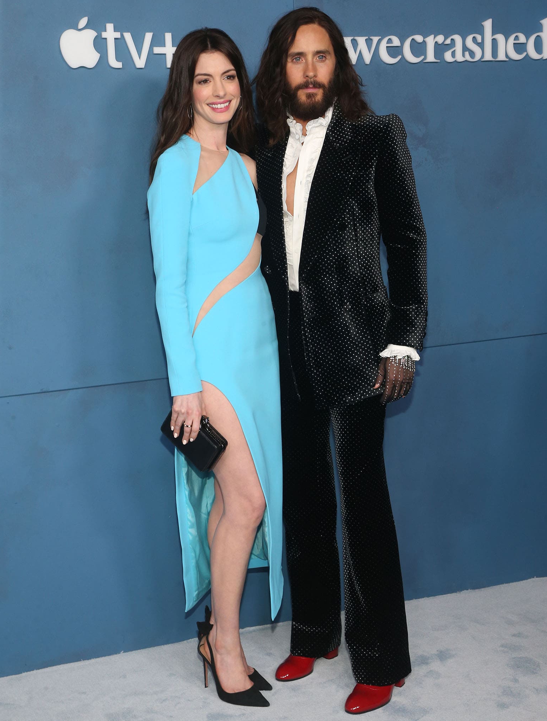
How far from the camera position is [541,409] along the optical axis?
3034 millimetres

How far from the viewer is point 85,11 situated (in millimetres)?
2353

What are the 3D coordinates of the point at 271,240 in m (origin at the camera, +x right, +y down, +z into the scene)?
(-0.01, -0.36, 2.31)

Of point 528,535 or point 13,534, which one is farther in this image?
point 528,535

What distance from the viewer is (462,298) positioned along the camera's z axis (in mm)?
2867

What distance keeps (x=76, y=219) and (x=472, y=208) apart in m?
1.40

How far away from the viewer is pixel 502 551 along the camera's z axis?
10.1 ft

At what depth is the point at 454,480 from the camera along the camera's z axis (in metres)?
2.98

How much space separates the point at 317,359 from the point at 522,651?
4.11 feet

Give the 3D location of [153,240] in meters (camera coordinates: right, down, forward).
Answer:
(-0.34, -0.34, 2.19)

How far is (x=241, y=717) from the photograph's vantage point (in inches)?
91.1

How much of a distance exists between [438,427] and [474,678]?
0.89 metres

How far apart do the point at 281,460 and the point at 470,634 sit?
99cm

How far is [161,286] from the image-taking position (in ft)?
7.12

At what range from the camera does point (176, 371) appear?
2.20 metres

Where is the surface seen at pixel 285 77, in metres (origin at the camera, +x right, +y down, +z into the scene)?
(0.04, -0.84, 2.29)

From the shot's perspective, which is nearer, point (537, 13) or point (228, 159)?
point (228, 159)

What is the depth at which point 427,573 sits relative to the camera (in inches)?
118

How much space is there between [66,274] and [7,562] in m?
0.97

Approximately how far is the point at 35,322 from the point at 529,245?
1804 millimetres

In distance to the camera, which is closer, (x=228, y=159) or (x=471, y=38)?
(x=228, y=159)
